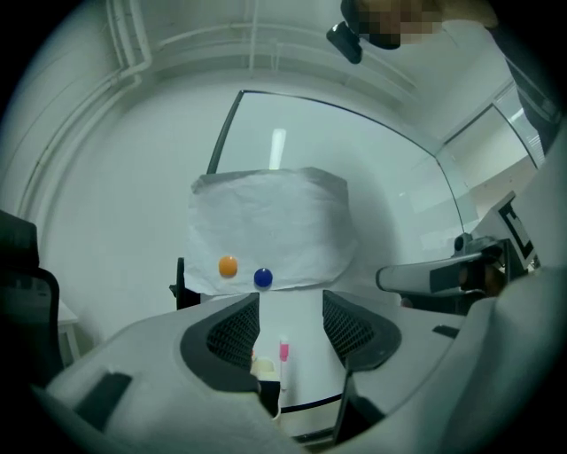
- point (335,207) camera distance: 239 mm
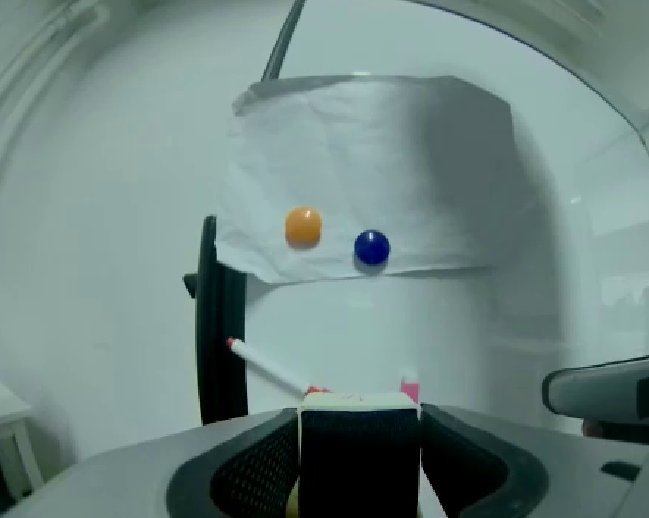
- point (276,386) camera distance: 160 mm
